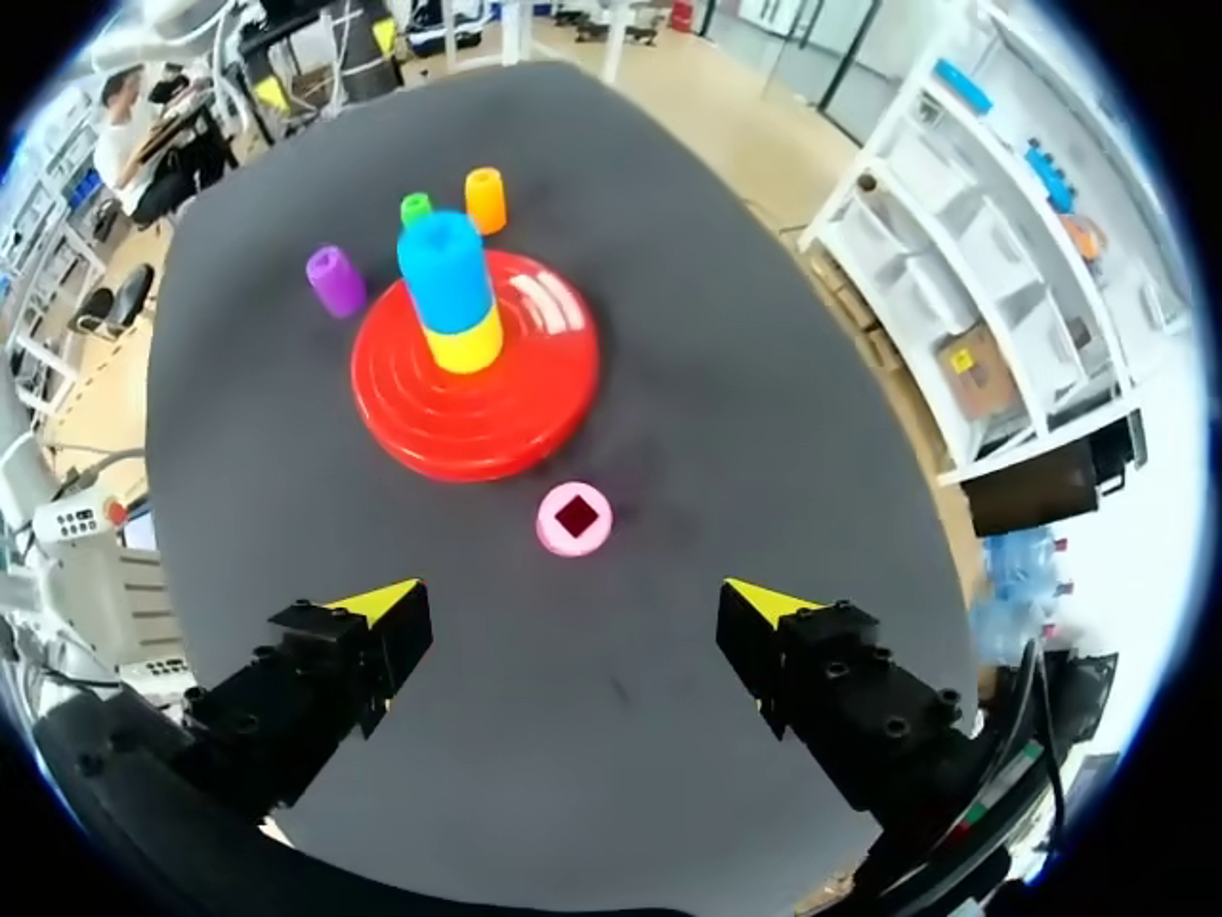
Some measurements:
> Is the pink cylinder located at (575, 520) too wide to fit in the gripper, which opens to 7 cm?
nope
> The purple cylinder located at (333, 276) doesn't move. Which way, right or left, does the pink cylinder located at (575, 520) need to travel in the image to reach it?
left
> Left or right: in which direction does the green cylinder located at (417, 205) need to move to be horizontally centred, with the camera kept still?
right
